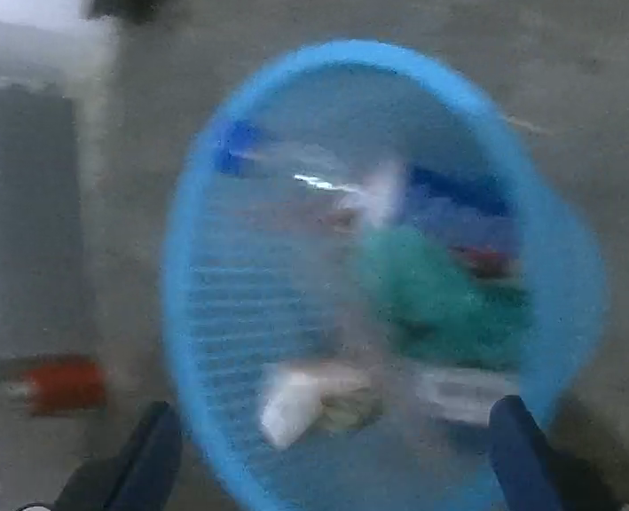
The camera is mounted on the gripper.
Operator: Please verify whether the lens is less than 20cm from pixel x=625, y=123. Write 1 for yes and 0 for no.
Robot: 0
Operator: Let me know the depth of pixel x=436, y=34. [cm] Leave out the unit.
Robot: 45.6
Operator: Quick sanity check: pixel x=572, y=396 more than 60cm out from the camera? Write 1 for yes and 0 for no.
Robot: 0
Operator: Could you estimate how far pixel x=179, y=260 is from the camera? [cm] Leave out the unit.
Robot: 35.7
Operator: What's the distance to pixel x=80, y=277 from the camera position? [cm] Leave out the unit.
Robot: 98.0
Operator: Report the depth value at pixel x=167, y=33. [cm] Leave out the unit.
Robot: 81.0
